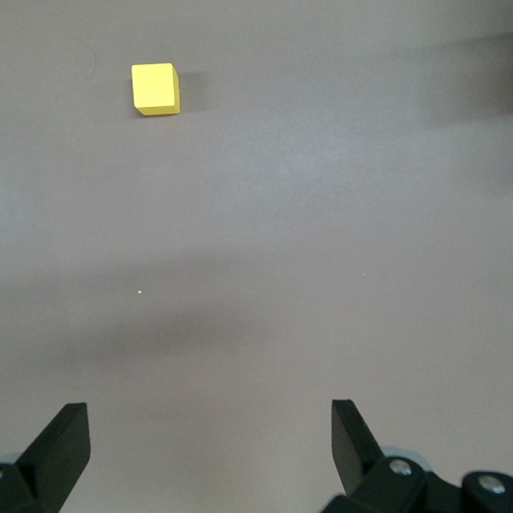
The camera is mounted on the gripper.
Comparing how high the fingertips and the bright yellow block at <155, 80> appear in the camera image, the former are lower.
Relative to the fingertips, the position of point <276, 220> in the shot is higher.
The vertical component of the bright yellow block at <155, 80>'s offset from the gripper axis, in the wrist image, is 22.9 cm up.
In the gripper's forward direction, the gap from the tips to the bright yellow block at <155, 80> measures 34.7 cm.
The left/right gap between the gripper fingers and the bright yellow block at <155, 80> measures 8.2 cm left.
